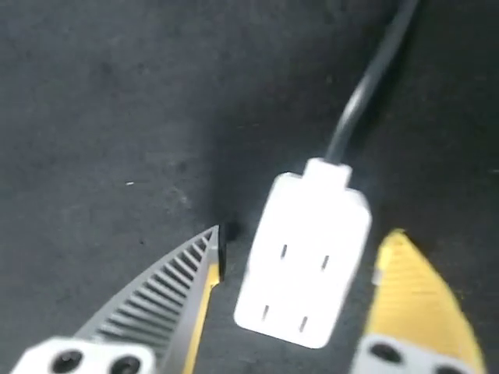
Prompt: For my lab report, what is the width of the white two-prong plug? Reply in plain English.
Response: 2.8 cm or so.

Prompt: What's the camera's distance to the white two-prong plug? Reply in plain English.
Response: Its depth is about 9.5 cm.

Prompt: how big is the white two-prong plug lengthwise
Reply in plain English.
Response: Around 5.5 cm, longest side.

